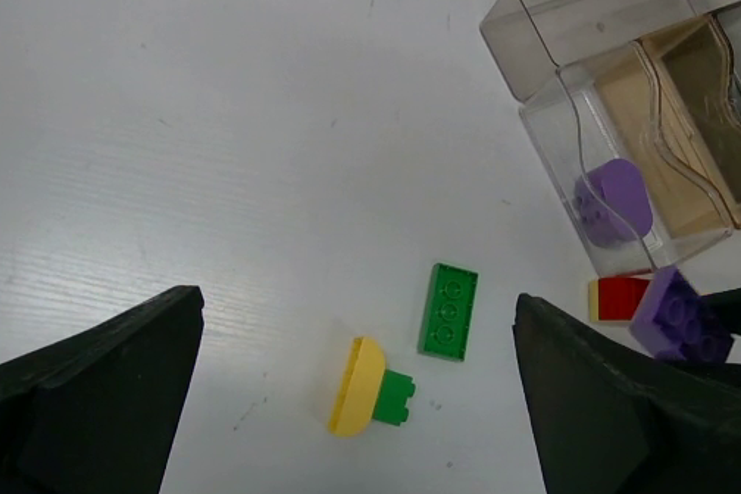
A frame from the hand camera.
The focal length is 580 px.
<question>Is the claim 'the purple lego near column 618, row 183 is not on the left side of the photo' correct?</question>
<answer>Yes.</answer>
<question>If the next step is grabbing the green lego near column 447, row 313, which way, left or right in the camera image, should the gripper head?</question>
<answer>Right.</answer>
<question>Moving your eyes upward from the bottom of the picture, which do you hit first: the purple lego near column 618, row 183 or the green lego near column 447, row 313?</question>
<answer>The green lego.</answer>
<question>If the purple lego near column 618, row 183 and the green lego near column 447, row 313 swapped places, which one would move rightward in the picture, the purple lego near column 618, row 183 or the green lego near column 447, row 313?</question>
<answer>The green lego.</answer>
